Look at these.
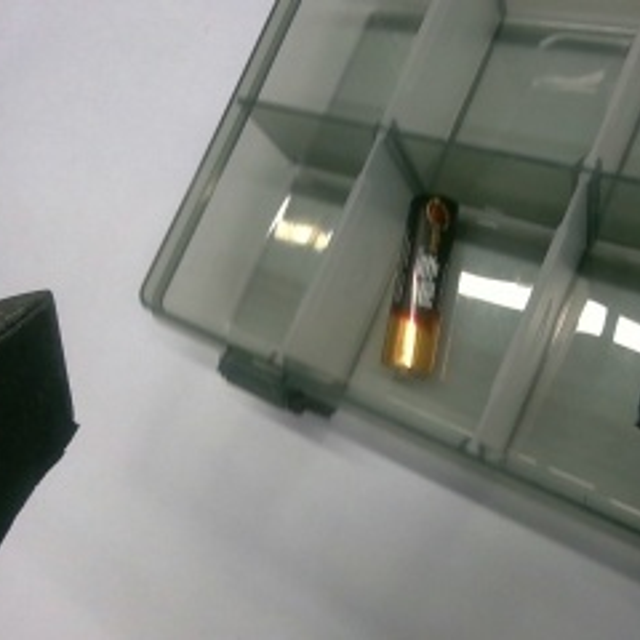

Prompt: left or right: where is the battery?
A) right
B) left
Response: A) right

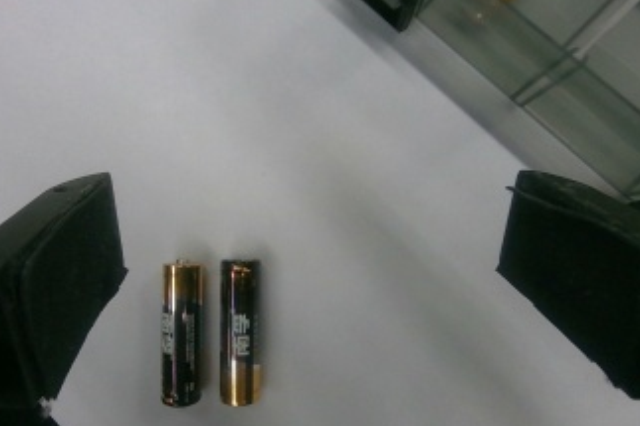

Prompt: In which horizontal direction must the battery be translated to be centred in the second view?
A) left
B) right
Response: B) right

